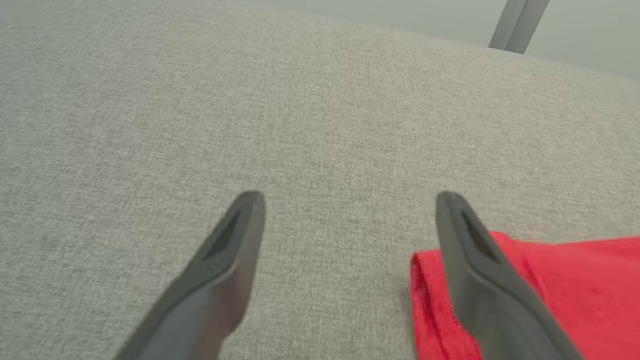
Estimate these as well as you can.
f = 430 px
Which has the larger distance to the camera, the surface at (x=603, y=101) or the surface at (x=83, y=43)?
The surface at (x=603, y=101).

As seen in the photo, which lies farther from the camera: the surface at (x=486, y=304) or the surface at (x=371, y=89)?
The surface at (x=371, y=89).

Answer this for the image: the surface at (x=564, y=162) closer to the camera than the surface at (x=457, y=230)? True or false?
False.

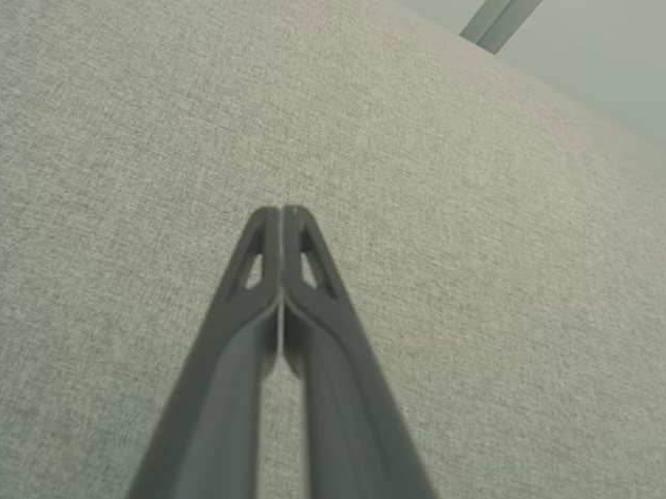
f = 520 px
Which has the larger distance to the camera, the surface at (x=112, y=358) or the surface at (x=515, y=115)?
The surface at (x=515, y=115).

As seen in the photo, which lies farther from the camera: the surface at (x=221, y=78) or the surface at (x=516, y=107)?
The surface at (x=516, y=107).

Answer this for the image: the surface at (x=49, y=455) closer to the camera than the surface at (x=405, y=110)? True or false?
True.

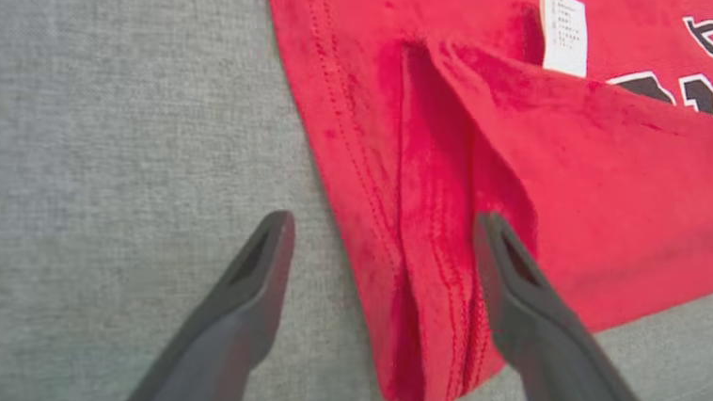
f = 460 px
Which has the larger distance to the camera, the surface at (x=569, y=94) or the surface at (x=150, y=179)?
The surface at (x=569, y=94).

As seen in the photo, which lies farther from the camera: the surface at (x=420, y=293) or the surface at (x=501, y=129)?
The surface at (x=501, y=129).

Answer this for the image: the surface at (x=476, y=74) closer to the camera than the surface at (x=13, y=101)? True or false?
False.

